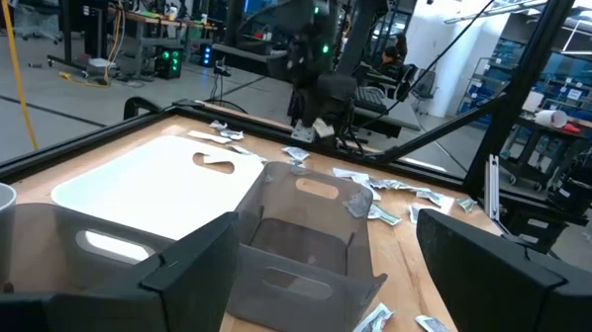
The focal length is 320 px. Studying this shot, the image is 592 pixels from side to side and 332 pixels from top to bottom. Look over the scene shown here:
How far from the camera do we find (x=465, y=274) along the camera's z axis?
0.260 ft

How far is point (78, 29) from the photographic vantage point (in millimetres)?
3632

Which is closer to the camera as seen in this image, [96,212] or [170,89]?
[96,212]

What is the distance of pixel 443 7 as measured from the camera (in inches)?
156.80

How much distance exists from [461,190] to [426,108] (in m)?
3.81

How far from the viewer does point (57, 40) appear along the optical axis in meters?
4.17

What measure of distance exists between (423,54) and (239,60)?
3679mm

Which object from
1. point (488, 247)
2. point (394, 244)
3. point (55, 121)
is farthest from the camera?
point (55, 121)

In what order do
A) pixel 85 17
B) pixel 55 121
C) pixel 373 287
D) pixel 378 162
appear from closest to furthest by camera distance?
1. pixel 373 287
2. pixel 378 162
3. pixel 55 121
4. pixel 85 17

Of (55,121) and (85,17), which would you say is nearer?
(55,121)

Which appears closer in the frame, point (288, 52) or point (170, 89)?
point (288, 52)

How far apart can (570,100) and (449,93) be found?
139.9cm

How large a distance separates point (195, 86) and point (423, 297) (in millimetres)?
4385

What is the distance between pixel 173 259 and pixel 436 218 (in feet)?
0.24

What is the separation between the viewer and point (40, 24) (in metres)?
4.11

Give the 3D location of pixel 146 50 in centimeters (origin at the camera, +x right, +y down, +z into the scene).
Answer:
(-185.3, -142.5, 393.7)

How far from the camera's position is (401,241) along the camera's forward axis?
18.31 inches

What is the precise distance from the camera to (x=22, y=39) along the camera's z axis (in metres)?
4.13

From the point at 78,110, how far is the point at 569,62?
5453mm

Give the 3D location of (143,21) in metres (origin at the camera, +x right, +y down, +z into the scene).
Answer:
(-1.793, -1.700, 3.728)

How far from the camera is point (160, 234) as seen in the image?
24.2 centimetres

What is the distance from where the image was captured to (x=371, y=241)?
0.45m

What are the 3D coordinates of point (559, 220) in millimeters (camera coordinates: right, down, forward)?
(563, 117, 675)
